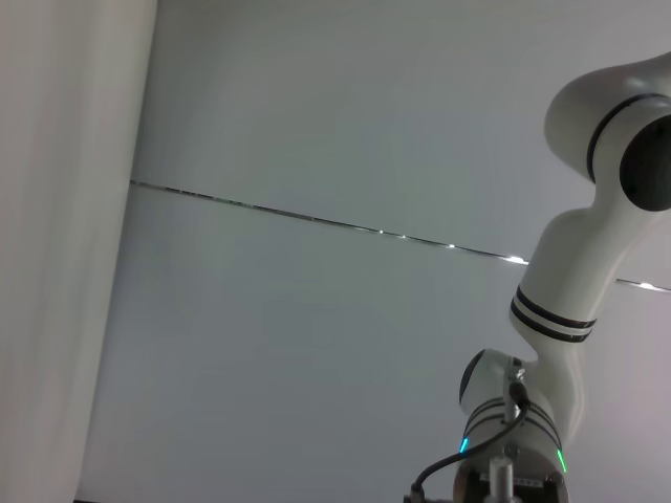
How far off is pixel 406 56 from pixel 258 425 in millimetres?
485

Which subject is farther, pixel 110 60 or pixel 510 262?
pixel 510 262

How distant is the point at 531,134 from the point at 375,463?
0.466 m

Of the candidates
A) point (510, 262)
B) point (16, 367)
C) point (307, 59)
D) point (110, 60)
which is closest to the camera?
point (16, 367)

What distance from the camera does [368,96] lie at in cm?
72.3

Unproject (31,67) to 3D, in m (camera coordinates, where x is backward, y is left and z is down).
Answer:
(-0.339, 0.164, -0.098)

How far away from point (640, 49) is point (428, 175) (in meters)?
0.281

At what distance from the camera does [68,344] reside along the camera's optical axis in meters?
0.569

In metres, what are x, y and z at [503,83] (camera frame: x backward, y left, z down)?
(-0.743, -0.188, -0.198)

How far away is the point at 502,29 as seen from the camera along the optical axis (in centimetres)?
72.3

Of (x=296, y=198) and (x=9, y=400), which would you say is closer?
(x=9, y=400)

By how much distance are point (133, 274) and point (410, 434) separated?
1.339 feet

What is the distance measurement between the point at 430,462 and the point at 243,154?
0.473m

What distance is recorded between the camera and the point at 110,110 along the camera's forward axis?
54.5 cm

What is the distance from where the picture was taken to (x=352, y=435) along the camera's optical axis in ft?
2.725

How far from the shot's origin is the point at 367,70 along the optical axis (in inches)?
28.12

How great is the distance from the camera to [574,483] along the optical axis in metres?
0.883

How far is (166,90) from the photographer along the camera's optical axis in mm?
693

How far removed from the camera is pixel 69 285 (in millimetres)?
528

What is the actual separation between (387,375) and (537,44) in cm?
43.8

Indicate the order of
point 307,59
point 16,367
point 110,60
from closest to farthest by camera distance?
point 16,367 < point 110,60 < point 307,59

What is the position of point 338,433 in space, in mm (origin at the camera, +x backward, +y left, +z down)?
(-827, 6, 235)

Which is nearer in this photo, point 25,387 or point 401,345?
point 25,387
